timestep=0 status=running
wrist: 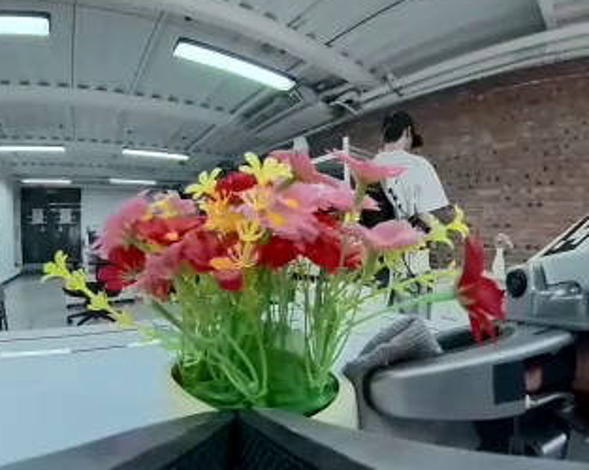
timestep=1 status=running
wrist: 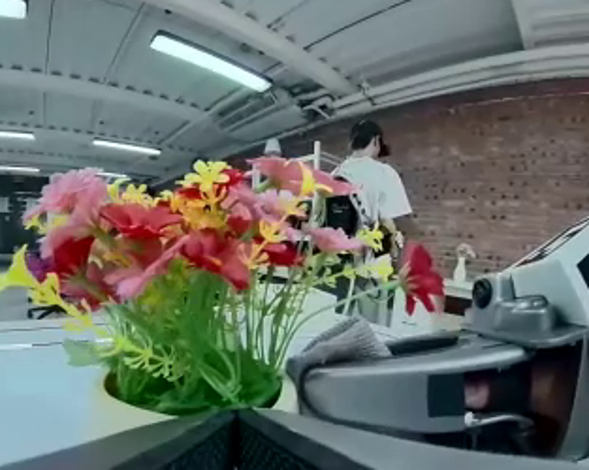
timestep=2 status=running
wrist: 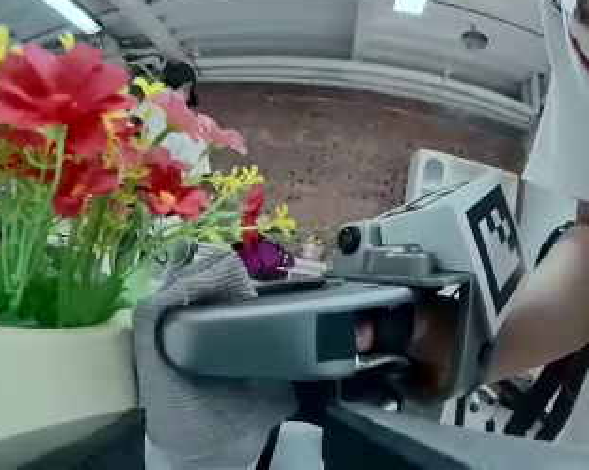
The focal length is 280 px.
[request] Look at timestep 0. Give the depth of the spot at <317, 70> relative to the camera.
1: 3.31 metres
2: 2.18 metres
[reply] 1
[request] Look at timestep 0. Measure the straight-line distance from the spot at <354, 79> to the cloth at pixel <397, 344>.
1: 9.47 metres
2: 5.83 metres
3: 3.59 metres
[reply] 3
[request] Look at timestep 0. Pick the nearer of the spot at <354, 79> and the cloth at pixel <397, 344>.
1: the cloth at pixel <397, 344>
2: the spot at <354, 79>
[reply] 1
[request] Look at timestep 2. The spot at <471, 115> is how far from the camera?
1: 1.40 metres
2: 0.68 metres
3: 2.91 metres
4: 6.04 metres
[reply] 3
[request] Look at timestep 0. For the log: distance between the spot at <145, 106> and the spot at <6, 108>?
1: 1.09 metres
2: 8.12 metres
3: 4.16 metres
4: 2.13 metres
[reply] 4
